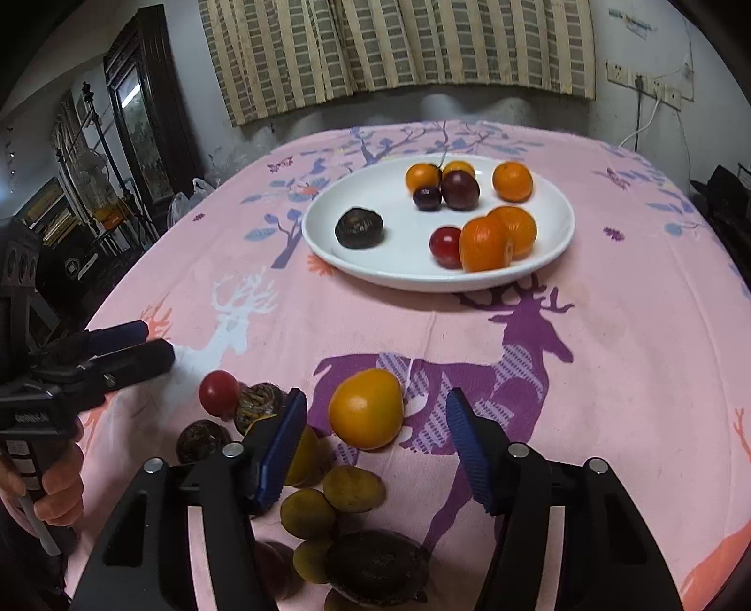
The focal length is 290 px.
I'm curious how wide the orange is. Use mm.
37 mm
Between the plate and the table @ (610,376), what's closest to the camera?
The table
How far does the orange lie from the point of view of this shot, in mm?
129 mm
